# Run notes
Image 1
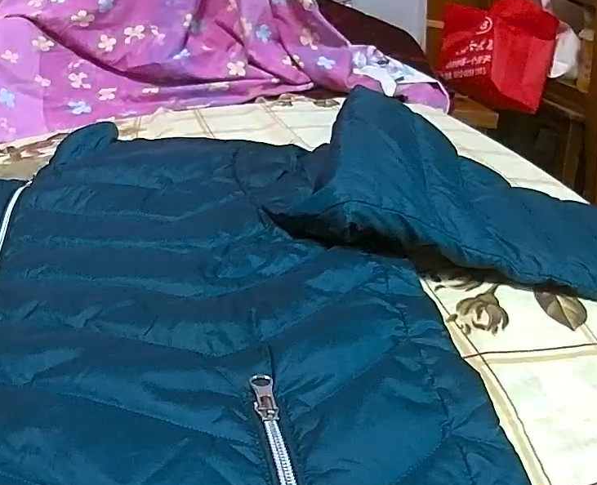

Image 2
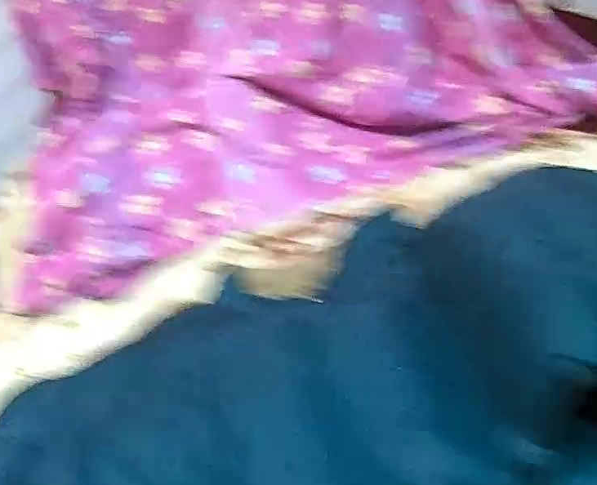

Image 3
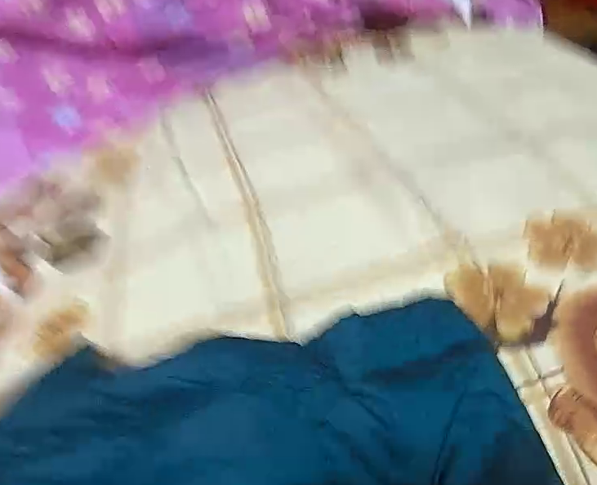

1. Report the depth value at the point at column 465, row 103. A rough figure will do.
Around 42 cm.
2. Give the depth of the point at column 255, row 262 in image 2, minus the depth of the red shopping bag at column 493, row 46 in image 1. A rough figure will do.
-49 cm.
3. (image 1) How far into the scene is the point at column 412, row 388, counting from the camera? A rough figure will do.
Around 22 cm.
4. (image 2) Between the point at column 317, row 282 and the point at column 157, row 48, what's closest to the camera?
The point at column 317, row 282.
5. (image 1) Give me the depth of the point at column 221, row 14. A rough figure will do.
Around 104 cm.
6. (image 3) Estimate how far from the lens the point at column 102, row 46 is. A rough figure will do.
Around 74 cm.
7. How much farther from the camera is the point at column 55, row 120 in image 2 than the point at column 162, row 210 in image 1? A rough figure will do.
56 cm.
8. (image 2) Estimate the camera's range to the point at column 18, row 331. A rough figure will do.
Around 73 cm.
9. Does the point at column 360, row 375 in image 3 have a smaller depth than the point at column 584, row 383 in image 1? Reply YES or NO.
YES.
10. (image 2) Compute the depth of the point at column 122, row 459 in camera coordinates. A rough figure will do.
Around 21 cm.
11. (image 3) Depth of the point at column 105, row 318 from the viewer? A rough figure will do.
Around 31 cm.
